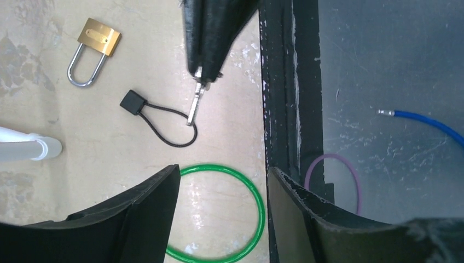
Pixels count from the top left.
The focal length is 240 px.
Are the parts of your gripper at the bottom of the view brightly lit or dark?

They look dark, almost black, against the paler surface.

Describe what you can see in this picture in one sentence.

Beyond my dark gripper fingers, a padlock, a black square tag with a cord loop, a green loop and a white cylindrical object lie on a pale, worn surface, with a purple loop and a blue cable on the darker area to the right, and a dark object with a thin metal tip reaches in from the top.

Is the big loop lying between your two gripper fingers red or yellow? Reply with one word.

Green

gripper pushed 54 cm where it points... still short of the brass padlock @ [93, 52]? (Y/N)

N

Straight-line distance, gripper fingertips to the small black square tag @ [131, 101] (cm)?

The separation between the fingertips and the small black square tag @ [131, 101] measures 30.8 cm.

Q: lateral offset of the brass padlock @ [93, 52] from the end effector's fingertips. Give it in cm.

The lateral offset of the brass padlock @ [93, 52] from the gripper fingertips is 23.9 cm left.

